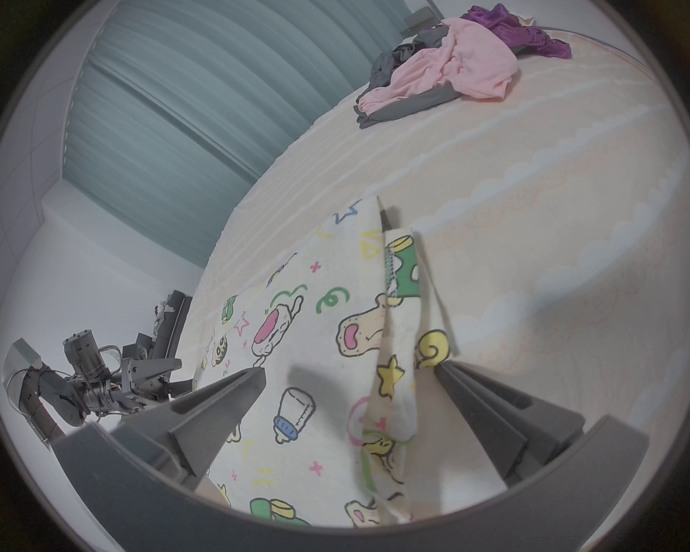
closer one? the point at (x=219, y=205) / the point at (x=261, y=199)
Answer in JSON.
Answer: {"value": "point at (x=261, y=199)"}
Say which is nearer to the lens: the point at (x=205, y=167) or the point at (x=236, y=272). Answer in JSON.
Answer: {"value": "point at (x=236, y=272)"}
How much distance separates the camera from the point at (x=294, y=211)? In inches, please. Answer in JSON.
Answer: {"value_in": 11.8}
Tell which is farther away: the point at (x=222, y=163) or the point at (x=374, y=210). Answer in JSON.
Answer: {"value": "point at (x=222, y=163)"}
